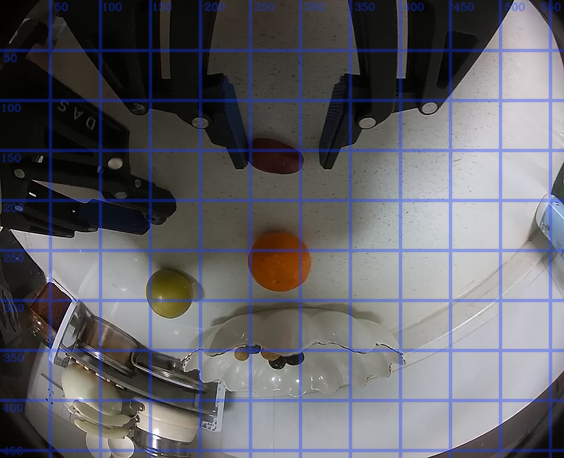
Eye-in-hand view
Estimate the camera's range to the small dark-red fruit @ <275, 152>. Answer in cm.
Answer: ~11.4 centimetres
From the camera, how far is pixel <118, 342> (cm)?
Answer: ~30.8 centimetres
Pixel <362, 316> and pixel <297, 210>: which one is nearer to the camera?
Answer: pixel <297, 210>
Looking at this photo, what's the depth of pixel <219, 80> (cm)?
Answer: ~6.0 centimetres
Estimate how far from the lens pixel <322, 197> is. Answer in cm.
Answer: ~14.5 centimetres
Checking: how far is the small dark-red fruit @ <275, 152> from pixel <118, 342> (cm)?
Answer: ~50.5 centimetres
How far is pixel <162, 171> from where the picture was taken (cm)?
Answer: ~13.2 centimetres
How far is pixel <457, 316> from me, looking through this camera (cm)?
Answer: ~23.3 centimetres
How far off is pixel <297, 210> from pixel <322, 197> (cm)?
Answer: ~2.0 centimetres
